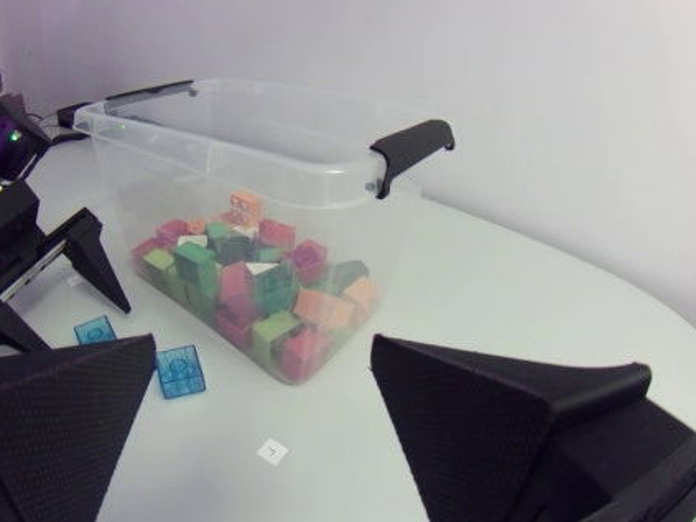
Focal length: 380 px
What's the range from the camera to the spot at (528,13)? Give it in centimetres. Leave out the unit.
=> 38.9
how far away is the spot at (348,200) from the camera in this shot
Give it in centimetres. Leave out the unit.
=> 15.5
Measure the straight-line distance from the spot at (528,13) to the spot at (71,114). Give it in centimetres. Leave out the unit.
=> 113.0
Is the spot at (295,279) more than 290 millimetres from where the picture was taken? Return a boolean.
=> false
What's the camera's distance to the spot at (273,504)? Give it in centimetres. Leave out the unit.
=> 18.9
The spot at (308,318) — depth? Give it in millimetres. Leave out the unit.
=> 215
